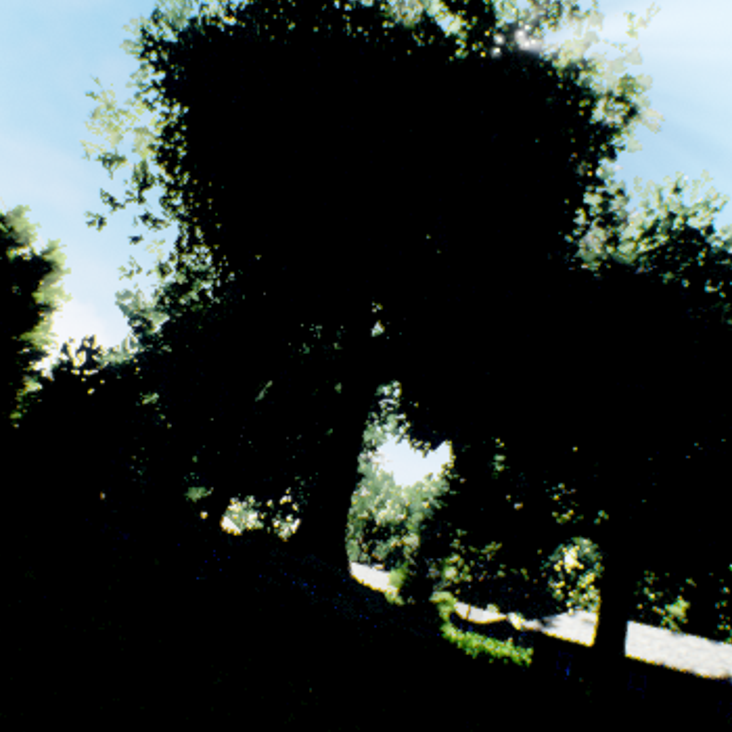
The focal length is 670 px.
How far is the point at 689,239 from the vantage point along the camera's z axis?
98.9ft

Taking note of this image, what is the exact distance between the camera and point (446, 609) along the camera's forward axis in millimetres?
79940

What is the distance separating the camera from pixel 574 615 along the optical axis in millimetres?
50350

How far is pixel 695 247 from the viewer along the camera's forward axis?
30.9m

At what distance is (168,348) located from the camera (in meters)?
57.7

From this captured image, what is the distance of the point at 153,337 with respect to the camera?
2328 inches

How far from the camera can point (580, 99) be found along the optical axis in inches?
1034

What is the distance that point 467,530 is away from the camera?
43.6m

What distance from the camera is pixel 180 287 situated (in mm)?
38365
